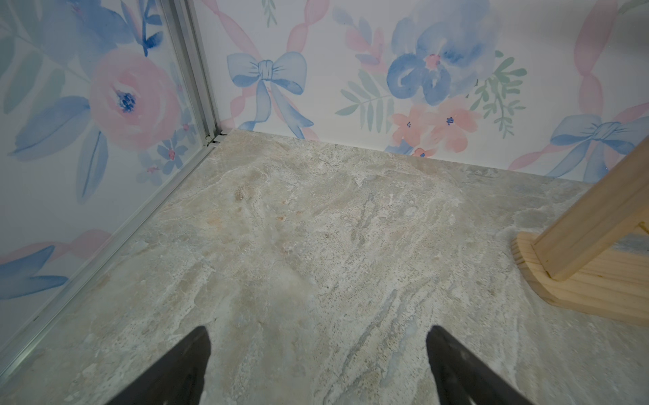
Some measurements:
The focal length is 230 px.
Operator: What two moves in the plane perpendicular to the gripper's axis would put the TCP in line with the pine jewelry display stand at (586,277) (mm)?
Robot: Move 290 millimeters right and 88 millimeters down.
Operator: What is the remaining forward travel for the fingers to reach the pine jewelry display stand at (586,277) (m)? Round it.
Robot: Around 0.12 meters to go.
